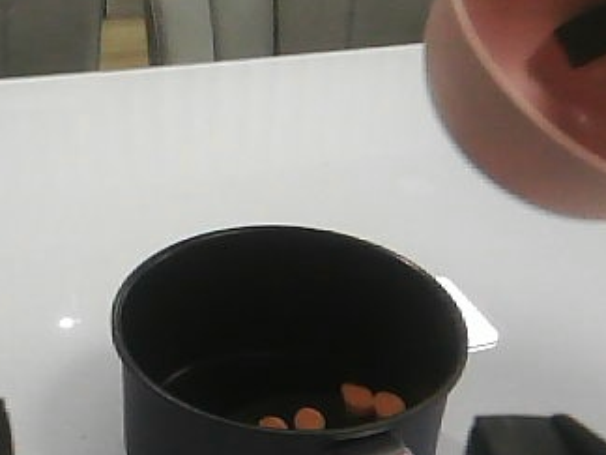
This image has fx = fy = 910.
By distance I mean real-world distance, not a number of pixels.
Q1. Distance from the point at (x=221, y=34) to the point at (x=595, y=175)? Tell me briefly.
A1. 115.1 cm or so.

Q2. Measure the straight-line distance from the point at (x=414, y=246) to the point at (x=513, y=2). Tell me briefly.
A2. Roughly 29.1 cm.

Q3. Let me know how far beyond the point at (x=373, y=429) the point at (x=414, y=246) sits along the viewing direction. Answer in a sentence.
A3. My estimate is 30.3 cm.

